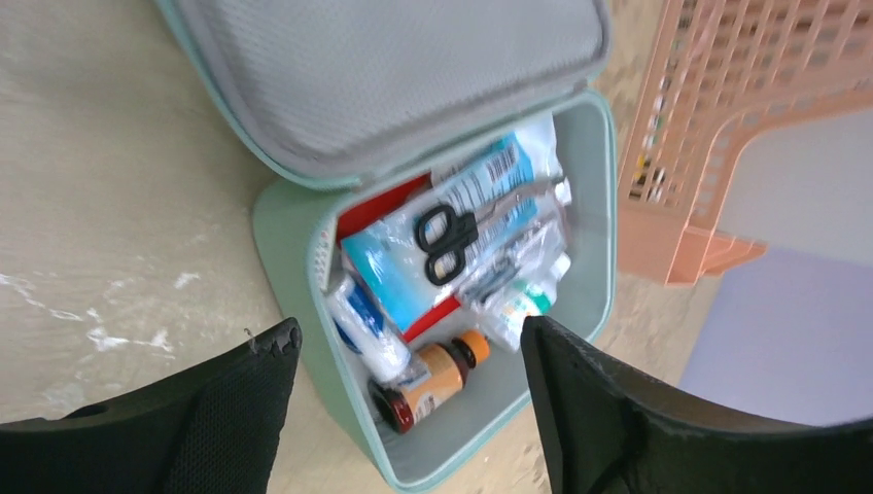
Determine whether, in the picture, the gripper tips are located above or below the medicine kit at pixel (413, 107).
below
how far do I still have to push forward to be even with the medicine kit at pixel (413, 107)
0.109 meters
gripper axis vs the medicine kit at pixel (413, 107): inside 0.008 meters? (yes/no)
no
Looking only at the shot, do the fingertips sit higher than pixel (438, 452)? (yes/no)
yes
